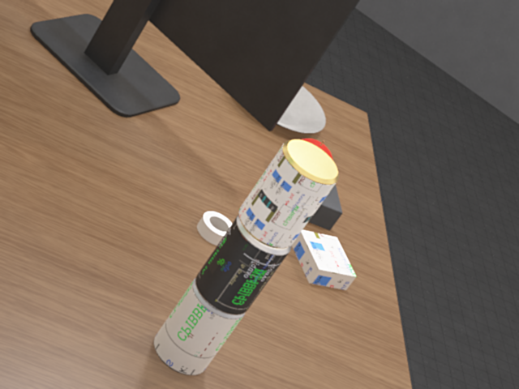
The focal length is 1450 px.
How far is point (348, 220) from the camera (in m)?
2.287
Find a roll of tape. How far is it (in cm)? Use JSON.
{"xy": [213, 227], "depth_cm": 203.1}
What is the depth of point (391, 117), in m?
4.694
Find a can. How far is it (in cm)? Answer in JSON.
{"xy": [193, 334], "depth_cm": 174.1}
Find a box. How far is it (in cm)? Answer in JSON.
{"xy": [323, 260], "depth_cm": 209.4}
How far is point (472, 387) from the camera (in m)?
3.705
